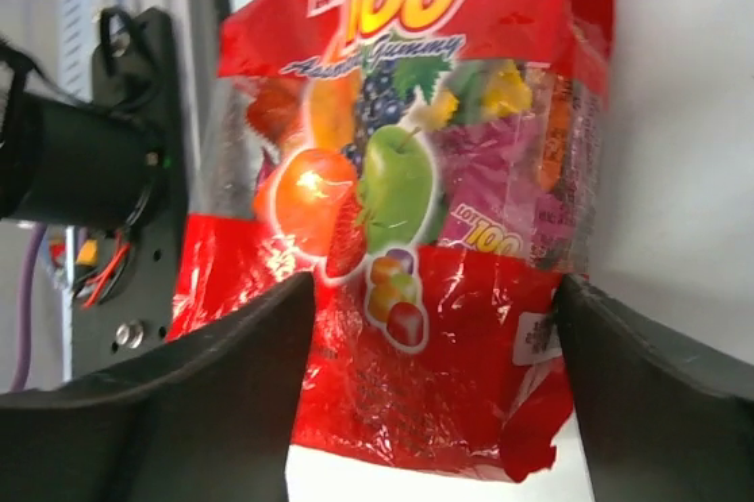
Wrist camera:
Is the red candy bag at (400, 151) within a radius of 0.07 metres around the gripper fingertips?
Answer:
Yes.
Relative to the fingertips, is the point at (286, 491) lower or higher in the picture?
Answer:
Lower.
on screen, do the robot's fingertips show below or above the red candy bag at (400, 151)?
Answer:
Below.
